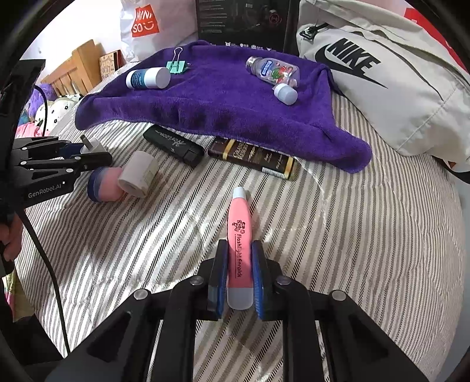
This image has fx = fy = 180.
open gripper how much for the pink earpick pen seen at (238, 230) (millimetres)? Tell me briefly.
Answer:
The width of the pink earpick pen seen at (238, 230) is 14 millimetres.
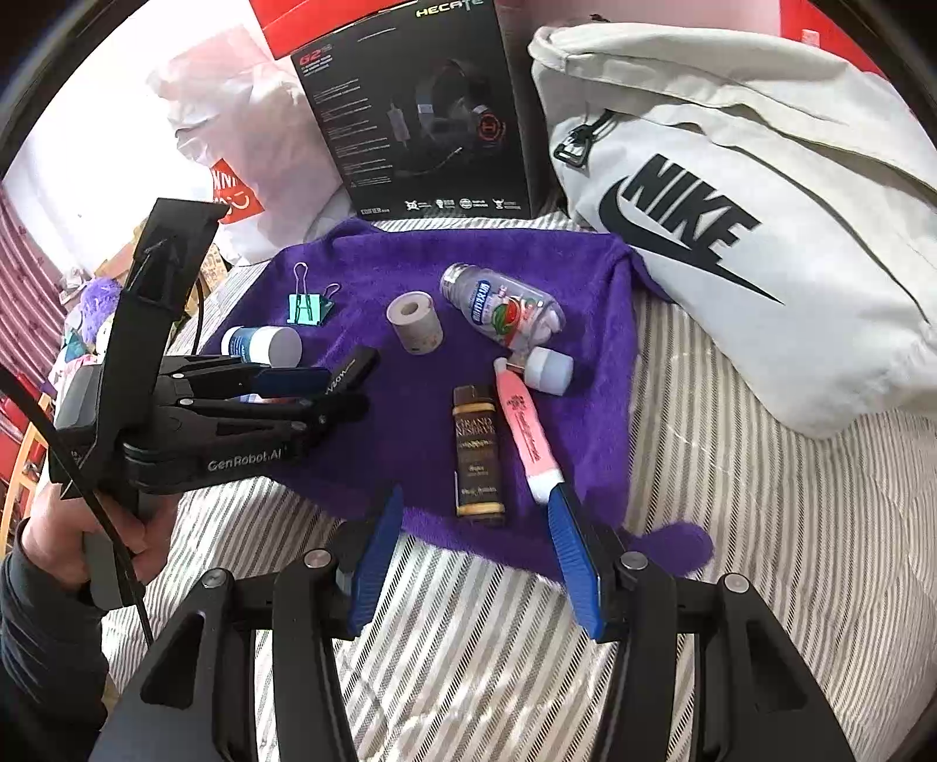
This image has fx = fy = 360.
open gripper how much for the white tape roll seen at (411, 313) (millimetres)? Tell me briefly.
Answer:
The width of the white tape roll seen at (411, 313) is 28 millimetres.
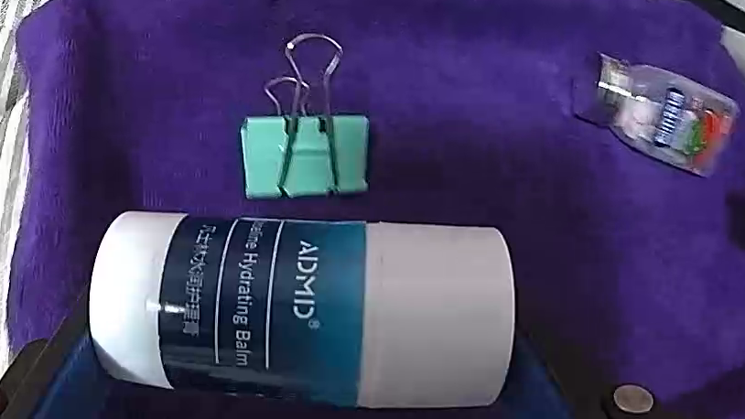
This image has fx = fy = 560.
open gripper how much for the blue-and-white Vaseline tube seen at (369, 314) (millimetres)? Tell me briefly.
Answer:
The width of the blue-and-white Vaseline tube seen at (369, 314) is 32 millimetres.
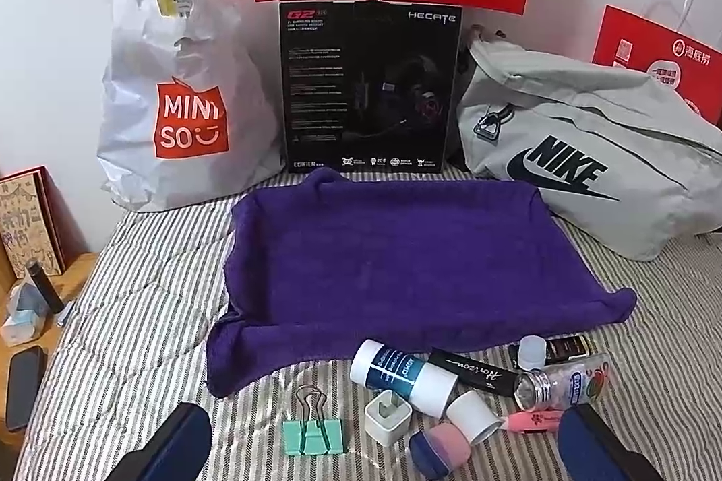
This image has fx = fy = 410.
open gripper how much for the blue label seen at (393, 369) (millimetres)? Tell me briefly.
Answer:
The width of the blue label seen at (393, 369) is 33 millimetres.
